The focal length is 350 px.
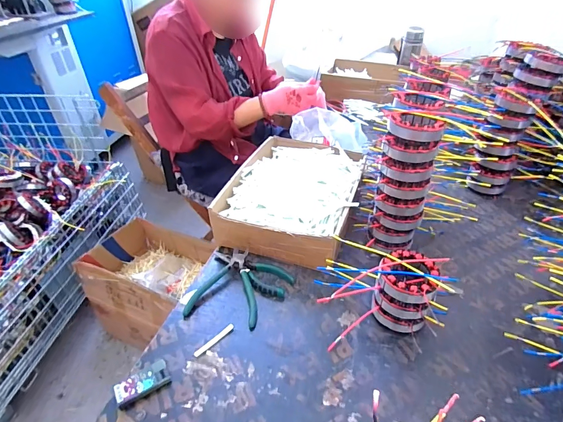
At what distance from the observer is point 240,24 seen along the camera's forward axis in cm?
103.0

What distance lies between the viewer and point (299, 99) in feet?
2.899

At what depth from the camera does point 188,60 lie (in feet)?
2.988

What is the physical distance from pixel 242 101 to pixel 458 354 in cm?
73.6

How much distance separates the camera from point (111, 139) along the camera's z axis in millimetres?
1985

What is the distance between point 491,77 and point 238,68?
70.8cm

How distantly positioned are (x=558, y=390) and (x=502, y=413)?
0.307 ft

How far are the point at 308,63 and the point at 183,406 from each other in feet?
5.059

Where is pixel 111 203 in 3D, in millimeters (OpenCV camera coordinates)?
(-620, -27, 1326)

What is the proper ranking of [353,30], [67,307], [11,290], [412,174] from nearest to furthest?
1. [412,174]
2. [11,290]
3. [67,307]
4. [353,30]

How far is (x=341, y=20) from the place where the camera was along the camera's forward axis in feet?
6.194

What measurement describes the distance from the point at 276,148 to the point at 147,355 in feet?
1.697

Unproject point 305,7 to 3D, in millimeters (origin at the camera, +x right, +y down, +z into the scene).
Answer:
(132, -1083, 1862)

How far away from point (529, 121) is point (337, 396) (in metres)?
0.664

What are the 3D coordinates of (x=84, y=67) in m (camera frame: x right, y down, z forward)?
(-0.959, -0.703, 1.777)

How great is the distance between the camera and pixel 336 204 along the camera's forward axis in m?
0.666

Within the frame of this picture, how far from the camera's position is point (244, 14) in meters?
1.018

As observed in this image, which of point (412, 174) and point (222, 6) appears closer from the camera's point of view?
point (412, 174)

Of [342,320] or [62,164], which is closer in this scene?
[342,320]

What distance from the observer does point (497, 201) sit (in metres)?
0.796

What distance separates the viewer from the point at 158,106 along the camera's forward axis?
1.038m

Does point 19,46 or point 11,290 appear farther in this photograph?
point 19,46

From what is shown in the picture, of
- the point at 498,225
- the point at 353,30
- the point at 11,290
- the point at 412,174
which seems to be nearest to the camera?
the point at 412,174
